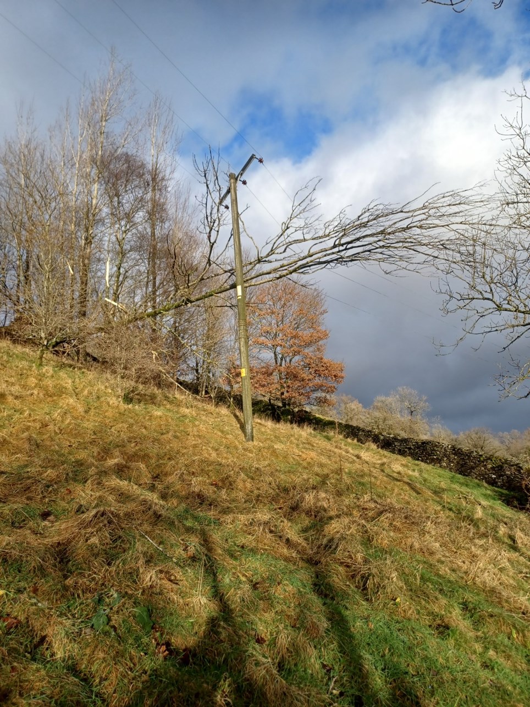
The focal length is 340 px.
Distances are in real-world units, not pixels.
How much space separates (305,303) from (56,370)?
15.0 meters

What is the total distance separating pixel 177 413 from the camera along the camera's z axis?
845 cm

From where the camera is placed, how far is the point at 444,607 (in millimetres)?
2928

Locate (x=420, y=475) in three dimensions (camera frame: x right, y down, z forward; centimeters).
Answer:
(402, 315, 890)

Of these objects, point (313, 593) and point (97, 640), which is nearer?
point (97, 640)

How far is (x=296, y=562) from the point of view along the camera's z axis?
3.35m

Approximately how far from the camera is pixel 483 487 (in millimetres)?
10055

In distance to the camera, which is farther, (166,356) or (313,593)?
(166,356)

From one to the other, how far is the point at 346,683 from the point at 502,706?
99cm

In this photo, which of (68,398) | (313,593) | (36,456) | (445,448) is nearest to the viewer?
(313,593)

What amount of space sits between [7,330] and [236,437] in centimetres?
1164

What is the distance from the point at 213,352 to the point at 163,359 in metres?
3.00

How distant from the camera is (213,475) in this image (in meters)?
5.24

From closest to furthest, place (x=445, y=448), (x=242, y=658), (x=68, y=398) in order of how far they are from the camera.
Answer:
1. (x=242, y=658)
2. (x=68, y=398)
3. (x=445, y=448)

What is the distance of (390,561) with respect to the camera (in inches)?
131

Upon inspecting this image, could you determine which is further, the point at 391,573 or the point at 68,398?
the point at 68,398

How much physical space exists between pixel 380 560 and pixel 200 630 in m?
1.88

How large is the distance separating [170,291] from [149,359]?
3.43 meters

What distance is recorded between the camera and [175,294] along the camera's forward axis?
8.41 m

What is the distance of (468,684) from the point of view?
2273 millimetres

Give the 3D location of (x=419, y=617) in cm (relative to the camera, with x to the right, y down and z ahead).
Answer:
(125, 214, 279)

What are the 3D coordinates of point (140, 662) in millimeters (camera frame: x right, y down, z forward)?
(-727, 1802, 2006)

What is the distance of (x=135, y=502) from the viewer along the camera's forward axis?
3.69 meters
